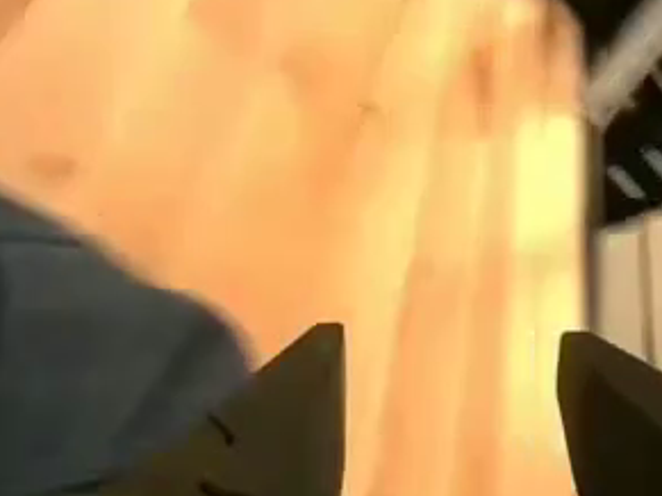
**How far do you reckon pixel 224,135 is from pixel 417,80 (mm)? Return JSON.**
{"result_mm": 141}

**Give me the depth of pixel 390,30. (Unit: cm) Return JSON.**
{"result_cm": 37.8}

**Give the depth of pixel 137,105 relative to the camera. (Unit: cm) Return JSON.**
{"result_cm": 25.3}

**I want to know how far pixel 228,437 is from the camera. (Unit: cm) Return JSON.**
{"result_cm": 7.2}

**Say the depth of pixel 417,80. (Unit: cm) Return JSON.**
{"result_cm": 37.9}

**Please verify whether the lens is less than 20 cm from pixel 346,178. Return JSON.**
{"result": false}

